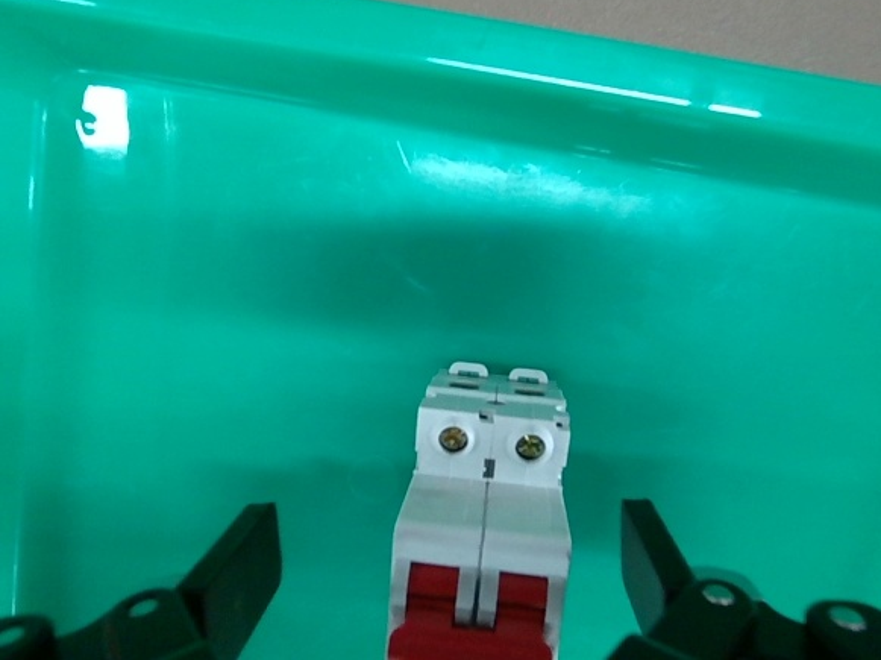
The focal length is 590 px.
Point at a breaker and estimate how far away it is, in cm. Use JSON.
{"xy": [479, 562], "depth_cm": 11.8}
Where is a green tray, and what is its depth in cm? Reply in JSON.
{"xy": [284, 201], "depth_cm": 17.4}
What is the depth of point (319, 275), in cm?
17.7
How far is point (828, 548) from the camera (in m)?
0.18
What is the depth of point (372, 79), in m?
0.15
